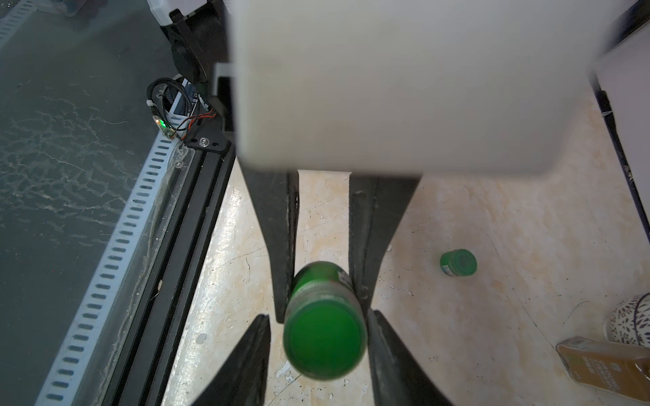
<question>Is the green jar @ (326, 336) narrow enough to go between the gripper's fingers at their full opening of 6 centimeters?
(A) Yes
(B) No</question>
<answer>(A)</answer>
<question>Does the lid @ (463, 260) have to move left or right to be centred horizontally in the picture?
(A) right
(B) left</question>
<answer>(B)</answer>
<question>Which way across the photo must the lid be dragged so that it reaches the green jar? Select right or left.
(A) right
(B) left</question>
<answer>(B)</answer>
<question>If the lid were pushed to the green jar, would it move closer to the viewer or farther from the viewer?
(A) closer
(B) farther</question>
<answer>(A)</answer>
